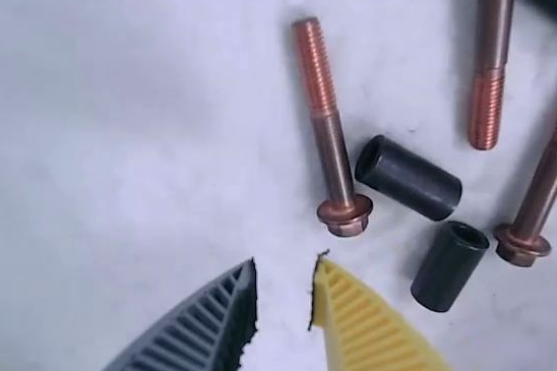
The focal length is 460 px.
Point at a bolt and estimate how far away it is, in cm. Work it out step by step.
Pixel: (329, 128)
Endpoints: (317, 19), (348, 236)
Size in the image = sqrt((348 - 317)**2 + (236 - 19)**2) = 219 px
Physical size ~ 7.3 cm
Depth = focal length * physical size / size in the image = 460 * 7.3 / 219 = 15.3 cm
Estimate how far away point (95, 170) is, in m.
0.168
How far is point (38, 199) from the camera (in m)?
0.174
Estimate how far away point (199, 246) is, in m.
0.184
